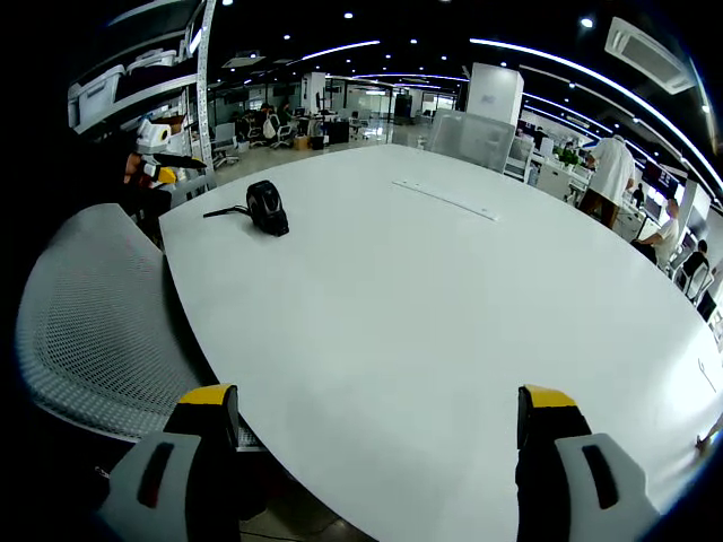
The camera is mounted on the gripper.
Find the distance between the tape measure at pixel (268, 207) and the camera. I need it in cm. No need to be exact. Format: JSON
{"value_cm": 38}
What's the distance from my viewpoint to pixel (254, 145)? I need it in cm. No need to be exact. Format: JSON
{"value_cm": 444}
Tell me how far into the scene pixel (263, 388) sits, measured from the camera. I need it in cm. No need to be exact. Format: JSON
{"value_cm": 20}
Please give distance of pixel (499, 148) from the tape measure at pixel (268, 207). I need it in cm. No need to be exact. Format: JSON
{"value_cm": 110}
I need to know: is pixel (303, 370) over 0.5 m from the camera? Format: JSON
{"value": false}
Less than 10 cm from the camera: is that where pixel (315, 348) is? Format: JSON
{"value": false}
